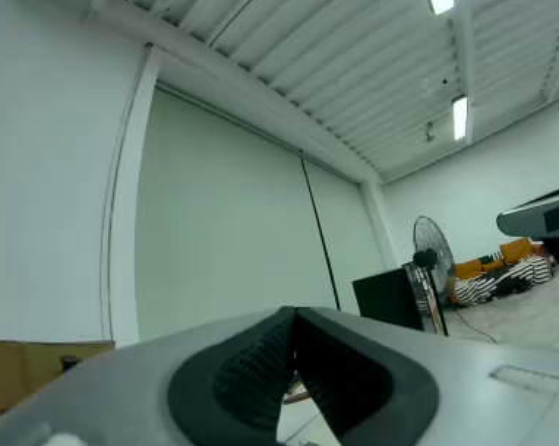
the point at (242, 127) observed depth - 74.8 inches
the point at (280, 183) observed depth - 80.2 inches
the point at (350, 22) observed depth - 52.3 inches
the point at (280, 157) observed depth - 86.6 inches
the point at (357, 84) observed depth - 78.6 inches
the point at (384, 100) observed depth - 89.2 inches
